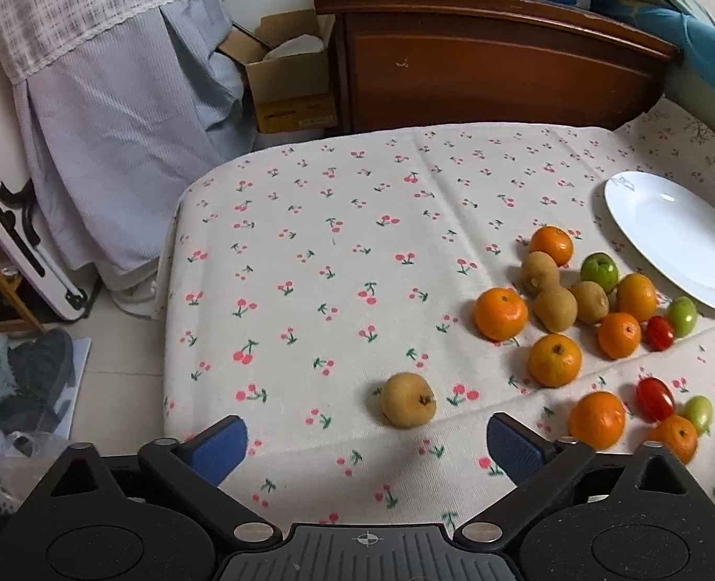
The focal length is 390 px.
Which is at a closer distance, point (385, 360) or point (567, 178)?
point (385, 360)

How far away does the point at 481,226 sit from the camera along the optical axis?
0.971 feet

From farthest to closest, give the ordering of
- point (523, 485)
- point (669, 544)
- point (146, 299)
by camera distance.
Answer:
point (146, 299) → point (523, 485) → point (669, 544)

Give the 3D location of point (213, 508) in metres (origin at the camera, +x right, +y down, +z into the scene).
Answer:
(-0.029, 0.042, 0.064)

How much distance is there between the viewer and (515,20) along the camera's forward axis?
0.340 m

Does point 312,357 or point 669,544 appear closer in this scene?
point 669,544

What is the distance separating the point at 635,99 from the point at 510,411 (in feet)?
1.676

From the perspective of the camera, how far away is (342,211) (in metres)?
0.317

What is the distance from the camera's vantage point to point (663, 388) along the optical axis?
0.173 metres

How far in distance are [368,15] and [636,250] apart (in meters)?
0.367

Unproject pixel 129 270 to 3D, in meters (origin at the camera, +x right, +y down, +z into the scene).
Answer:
(-0.372, -0.040, 0.558)

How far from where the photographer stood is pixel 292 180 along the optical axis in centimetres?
35.1

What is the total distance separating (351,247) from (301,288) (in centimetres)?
5.1

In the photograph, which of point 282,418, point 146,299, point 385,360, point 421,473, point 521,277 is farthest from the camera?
point 146,299

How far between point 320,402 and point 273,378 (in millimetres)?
32

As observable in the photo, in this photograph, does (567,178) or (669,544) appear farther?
(567,178)

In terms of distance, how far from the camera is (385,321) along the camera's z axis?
24.0 cm

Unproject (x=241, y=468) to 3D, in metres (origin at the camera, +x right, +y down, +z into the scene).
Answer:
(-0.060, 0.090, 0.180)

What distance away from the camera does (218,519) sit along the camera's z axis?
0.061 m

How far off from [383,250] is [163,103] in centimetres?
41.4

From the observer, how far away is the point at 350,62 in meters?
0.407

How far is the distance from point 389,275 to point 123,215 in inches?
18.34

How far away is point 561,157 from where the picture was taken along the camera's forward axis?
0.378 metres
